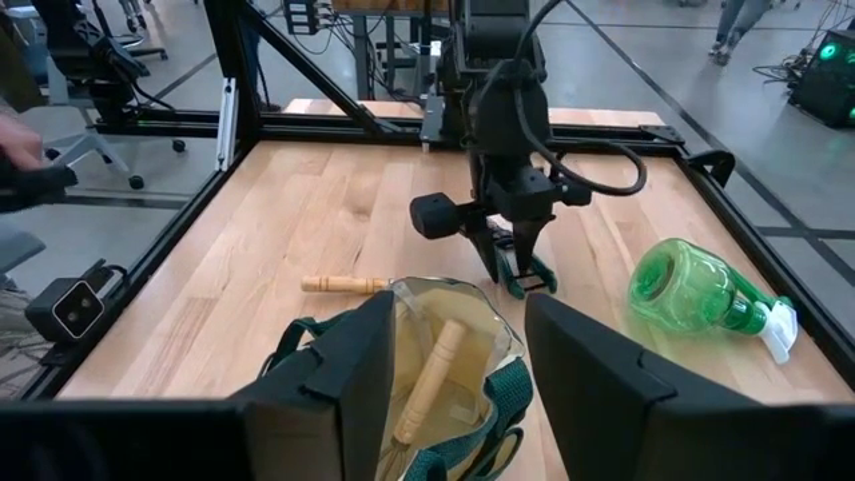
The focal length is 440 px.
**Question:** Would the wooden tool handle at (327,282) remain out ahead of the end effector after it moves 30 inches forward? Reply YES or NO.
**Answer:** NO

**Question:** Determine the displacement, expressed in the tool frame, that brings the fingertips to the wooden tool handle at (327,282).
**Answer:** left by 116 millimetres, down by 147 millimetres and forward by 319 millimetres

